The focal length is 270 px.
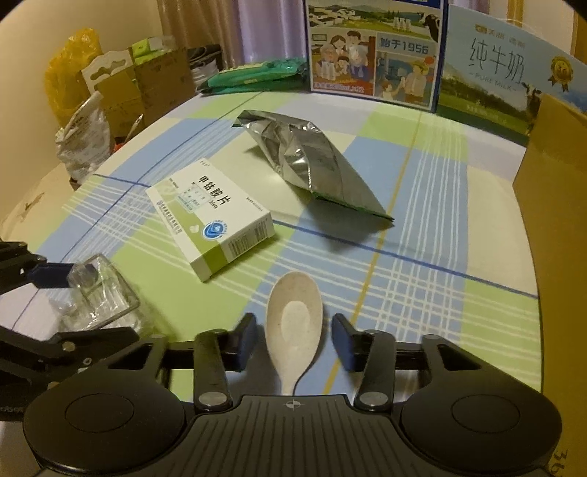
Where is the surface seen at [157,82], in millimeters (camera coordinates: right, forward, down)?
(-552, 868, -704)

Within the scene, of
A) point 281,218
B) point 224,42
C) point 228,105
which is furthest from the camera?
point 224,42

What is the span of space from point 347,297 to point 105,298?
0.516 ft

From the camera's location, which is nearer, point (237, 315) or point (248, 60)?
point (237, 315)

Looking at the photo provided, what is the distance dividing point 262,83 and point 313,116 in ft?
0.553

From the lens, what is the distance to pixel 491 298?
0.167 meters

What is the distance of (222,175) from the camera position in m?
0.238

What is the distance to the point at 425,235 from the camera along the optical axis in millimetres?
211

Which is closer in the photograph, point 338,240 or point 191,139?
point 338,240

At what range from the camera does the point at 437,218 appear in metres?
0.222

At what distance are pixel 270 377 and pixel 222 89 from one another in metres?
0.519

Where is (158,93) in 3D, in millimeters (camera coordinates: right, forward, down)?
(-553, 895, -662)

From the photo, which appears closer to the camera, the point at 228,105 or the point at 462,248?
the point at 462,248

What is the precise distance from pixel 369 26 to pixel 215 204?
0.367 meters

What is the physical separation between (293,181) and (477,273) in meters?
0.174

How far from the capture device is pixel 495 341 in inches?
5.73

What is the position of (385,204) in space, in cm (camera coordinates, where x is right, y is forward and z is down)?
(8.5, 23.7, -4.5)

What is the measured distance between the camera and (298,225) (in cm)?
22.8

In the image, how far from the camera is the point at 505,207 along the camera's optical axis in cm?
22.6

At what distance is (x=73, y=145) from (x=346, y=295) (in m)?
1.135

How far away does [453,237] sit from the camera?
207mm

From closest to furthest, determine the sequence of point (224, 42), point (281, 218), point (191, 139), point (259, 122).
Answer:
point (281, 218)
point (259, 122)
point (191, 139)
point (224, 42)

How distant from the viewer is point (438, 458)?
34mm
